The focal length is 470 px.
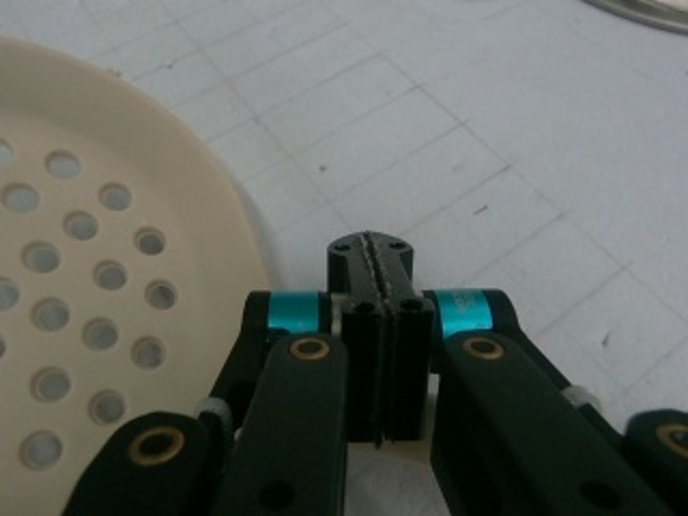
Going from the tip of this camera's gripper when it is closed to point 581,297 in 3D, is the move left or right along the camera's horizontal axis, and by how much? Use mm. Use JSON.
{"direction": "right", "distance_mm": 54}

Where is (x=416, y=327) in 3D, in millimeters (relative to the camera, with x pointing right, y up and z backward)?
(11, -11, -76)

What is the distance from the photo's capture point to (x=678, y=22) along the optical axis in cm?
15.8

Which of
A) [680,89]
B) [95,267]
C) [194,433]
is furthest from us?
[680,89]

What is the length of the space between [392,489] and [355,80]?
11.7cm

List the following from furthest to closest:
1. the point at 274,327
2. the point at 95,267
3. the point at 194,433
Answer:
the point at 95,267, the point at 274,327, the point at 194,433

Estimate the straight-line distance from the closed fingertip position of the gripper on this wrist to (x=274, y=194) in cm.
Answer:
3.6

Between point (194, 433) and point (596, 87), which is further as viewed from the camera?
point (596, 87)

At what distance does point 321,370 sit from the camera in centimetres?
6.5

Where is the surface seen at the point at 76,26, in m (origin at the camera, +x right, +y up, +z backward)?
(-0.098, 0.085, -0.164)

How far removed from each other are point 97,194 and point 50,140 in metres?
0.022

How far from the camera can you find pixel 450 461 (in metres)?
0.071

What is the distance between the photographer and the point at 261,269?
0.323 feet

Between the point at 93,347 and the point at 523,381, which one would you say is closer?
the point at 523,381

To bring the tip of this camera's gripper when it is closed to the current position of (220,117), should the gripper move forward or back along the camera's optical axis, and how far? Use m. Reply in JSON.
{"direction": "forward", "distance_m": 0.029}

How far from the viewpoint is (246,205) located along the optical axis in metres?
0.118

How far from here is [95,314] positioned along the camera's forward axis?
0.097 meters

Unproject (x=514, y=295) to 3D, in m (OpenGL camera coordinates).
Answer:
(0.040, -0.009, -0.113)

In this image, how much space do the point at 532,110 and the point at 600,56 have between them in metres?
0.035

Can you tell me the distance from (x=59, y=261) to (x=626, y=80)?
6.65 inches

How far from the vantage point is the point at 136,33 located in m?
0.162

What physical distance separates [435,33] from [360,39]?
26mm

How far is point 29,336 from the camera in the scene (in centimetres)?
9.3

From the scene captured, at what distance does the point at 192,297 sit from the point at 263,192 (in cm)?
4.0

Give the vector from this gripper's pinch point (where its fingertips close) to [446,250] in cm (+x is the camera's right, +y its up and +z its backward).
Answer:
(2.3, 0.8, -0.7)

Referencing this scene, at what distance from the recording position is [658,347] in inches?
4.23

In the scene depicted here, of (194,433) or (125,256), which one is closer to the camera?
(194,433)
